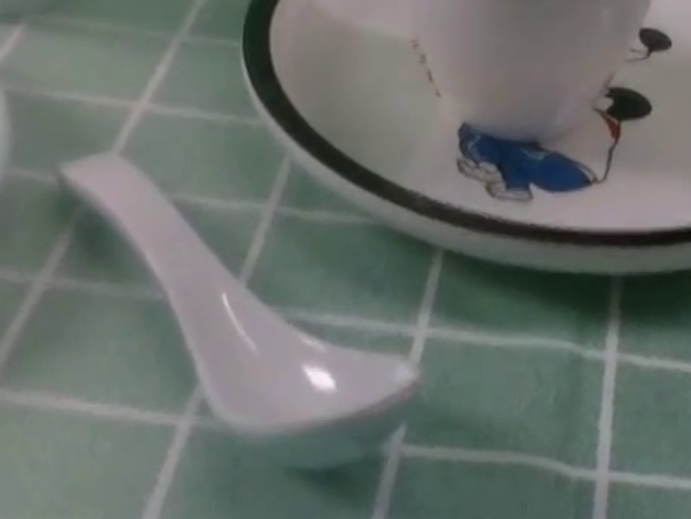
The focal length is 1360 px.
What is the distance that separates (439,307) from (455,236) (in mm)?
20

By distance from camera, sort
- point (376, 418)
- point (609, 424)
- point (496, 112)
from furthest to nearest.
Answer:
point (496, 112) → point (609, 424) → point (376, 418)

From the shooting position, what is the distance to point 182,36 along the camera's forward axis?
1.459 feet

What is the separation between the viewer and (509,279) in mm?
353

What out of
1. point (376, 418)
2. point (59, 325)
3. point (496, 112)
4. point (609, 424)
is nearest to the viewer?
point (376, 418)

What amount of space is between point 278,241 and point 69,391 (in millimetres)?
71

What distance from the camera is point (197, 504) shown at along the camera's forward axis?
0.297 metres

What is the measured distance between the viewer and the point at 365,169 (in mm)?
354

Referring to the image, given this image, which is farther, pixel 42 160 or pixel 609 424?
pixel 42 160

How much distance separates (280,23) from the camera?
0.409m

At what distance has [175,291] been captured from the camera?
1.091 feet

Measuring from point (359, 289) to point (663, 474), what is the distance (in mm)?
94

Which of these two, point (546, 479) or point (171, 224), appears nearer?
point (546, 479)

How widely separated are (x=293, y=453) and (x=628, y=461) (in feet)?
0.248

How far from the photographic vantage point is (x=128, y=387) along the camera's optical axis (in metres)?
0.325

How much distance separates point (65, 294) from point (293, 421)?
0.088 meters

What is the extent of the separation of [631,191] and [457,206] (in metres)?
0.061

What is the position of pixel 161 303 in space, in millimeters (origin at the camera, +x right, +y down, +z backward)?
(-45, 11, -348)

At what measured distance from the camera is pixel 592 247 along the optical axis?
328 mm

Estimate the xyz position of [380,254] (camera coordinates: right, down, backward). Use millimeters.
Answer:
(9, -1, -362)

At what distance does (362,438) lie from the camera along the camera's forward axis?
0.290 metres

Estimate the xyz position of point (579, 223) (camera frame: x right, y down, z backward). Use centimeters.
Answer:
(6.2, -1.0, -36.2)
